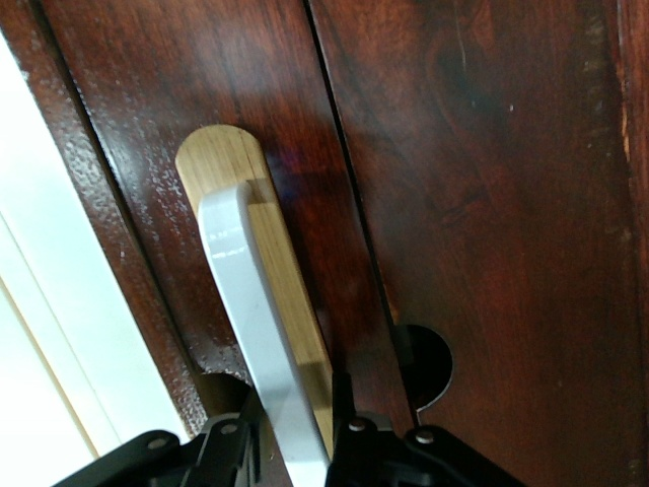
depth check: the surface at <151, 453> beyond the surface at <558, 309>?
No
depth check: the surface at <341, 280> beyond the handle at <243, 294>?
Yes
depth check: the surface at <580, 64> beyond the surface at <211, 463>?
Yes
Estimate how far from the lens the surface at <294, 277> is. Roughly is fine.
~14 centimetres
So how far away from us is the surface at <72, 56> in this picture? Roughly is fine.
~12 centimetres
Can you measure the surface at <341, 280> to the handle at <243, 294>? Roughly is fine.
~5 centimetres
